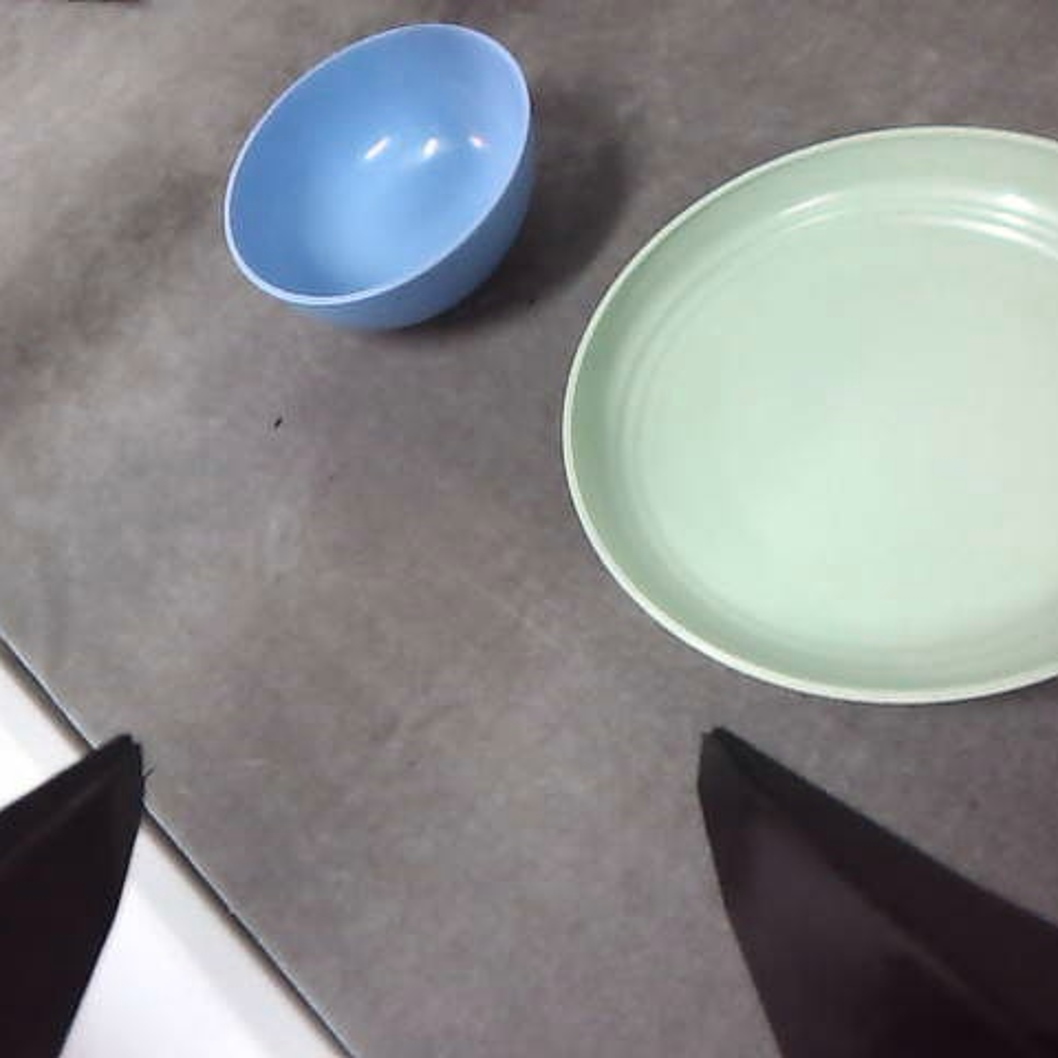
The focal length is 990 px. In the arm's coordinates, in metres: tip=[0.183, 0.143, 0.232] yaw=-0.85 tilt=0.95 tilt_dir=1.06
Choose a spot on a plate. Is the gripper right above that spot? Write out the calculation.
Plate: at (865, 411)
Going straight down, the gripper lands at: (720, 946)
Gap right in the picture ≈ 0.072 m
Gap up in the picture ≈ 0.162 m
Picture right, in the arm's axes = (cos(yaw), sin(yaw)) = (cos(-0.85), sin(-0.85)) = (0.660, -0.751)
Picture up, in the arm's axes = (-sin(yaw), cos(yaw)) = (0.751, 0.660)
Move = gap right × picture right + gap up × picture up = 0.072 × (0.660, -0.751) + 0.162 × (0.751, 0.660) = (0.169, 0.053) m
New position = tip + move = (0.183, 0.143) + (0.169, 0.053) = (0.352, 0.196) m
Length of the move = √(0.169² + 0.053²) = 0.177 m
Lined up (within 0.02 m)? 0.177 ≥ 0.02, so no
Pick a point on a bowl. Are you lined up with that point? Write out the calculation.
Bowl: at (380, 168)
Going straight down, the gripper lands at: (720, 946)
Gap right in the picture ≈ -0.102 m
Gap up in the picture ≈ 0.331 m
Picture right, in the arm's axes = (cos(yaw), sin(yaw)) = (cos(-0.85), sin(-0.85)) = (0.660, -0.751)
Picture up, in the arm's axes = (-sin(yaw), cos(yaw)) = (0.751, 0.660)
Move = gap right × picture right + gap up × picture up = -0.102 × (0.660, -0.751) + 0.331 × (0.751, 0.660) = (0.181, 0.295) m
New position = tip + move = (0.183, 0.143) + (0.181, 0.295) = (0.364, 0.438) m
Length of the move = √(0.181² + 0.295²) = 0.346 m
Lined up (within 0.02 m)? 0.346 ≥ 0.02, so no
